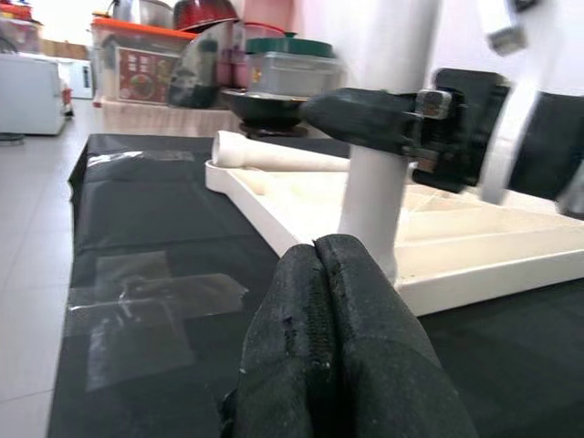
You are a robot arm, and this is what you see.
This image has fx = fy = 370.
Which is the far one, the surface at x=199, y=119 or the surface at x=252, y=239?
the surface at x=199, y=119
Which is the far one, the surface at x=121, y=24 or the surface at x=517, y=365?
the surface at x=121, y=24
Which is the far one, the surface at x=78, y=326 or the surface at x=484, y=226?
the surface at x=484, y=226
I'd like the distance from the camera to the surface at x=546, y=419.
roughly 0.227 metres
